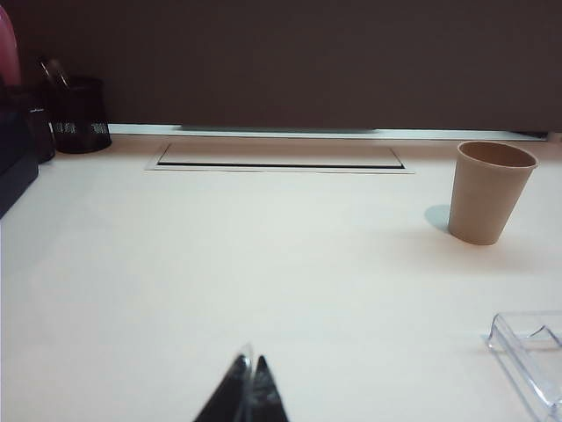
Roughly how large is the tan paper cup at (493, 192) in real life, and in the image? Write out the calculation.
Physical span ≈ 11.0 cm
Edges: (487, 244), (499, 143)
Span in the image = sqrt((499 - 487)^2 + (244 - 143)^2) = 102 px
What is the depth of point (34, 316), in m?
0.321
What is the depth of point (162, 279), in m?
0.366
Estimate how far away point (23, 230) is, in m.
0.428
